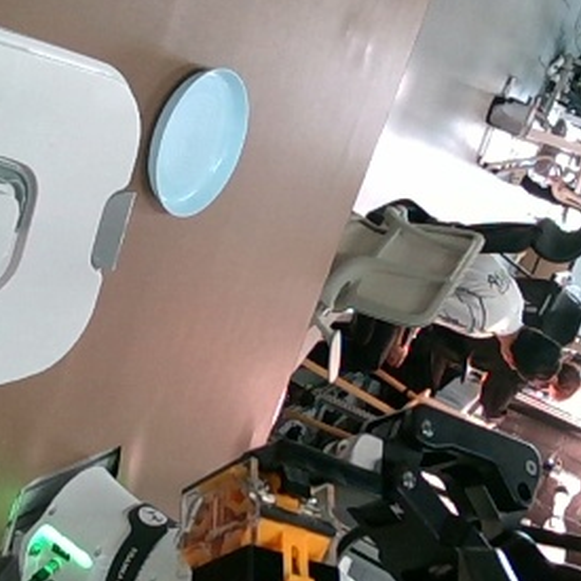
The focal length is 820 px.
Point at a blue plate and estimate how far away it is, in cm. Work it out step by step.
Position in the image: (201, 125)
Endpoints: (177, 213), (218, 71)
Size in pixels = √((218 - 177)² + (213 - 71)²) = 148 px
Physical size ≈ 17.9 cm
Distance from the camera = focal length × physical size / size in pixels = 820 × 17.9 / 148 = 99.2 cm
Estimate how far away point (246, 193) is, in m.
1.19
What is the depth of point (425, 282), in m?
2.34
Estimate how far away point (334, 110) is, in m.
1.36
